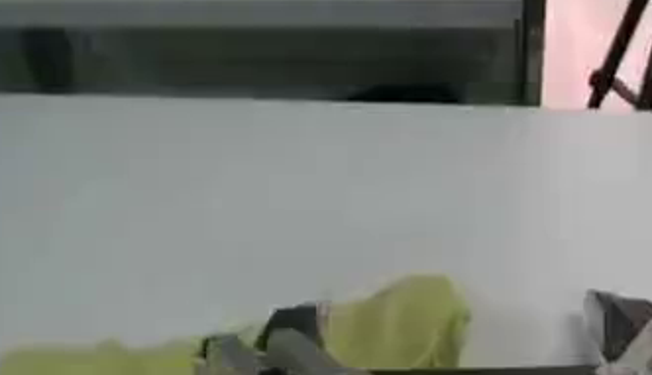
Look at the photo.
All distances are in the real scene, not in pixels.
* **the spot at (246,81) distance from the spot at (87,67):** 1 ft
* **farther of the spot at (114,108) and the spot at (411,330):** the spot at (114,108)
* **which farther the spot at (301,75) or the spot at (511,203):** the spot at (301,75)
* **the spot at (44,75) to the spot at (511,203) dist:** 4 ft
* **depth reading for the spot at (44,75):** 4 ft
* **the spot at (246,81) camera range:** 4 ft
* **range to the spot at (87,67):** 4 ft
